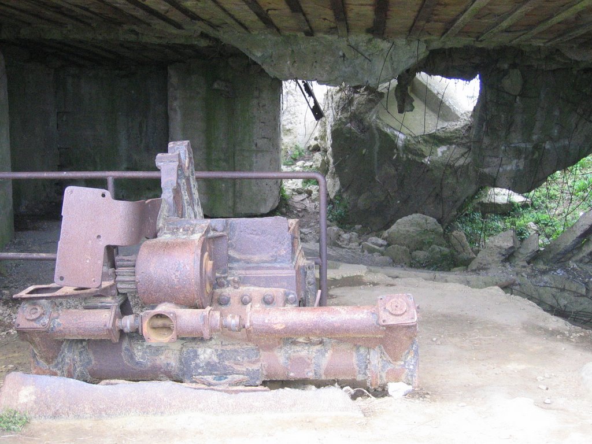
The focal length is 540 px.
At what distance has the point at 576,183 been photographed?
40.8ft

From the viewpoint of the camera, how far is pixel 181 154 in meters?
2.52

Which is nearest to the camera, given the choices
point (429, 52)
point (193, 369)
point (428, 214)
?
point (193, 369)

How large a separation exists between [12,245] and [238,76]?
11.4 ft

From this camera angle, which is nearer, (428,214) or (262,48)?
(262,48)

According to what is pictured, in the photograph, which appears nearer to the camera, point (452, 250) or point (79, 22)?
point (79, 22)

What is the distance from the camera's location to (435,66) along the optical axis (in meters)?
7.04

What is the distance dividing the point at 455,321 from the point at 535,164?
5.10 metres

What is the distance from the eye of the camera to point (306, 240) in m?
8.73

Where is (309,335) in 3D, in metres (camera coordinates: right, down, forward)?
(0.05, 0.45, 2.14)

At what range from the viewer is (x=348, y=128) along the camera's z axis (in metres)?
10.3

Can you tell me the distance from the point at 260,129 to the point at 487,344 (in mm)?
4892

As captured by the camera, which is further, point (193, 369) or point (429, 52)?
point (429, 52)

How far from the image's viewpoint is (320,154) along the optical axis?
12.6 metres

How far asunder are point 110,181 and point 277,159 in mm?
4652

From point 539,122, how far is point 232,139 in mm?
4366

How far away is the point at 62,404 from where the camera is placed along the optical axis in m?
2.08

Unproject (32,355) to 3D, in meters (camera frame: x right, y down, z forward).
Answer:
(-1.12, 0.57, 2.30)

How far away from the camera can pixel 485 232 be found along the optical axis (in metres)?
10.6

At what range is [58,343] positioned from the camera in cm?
227

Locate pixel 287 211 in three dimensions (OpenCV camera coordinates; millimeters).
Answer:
(-161, -192, 9719)

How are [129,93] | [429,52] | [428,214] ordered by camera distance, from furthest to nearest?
[428,214], [129,93], [429,52]

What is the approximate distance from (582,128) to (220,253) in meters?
6.95
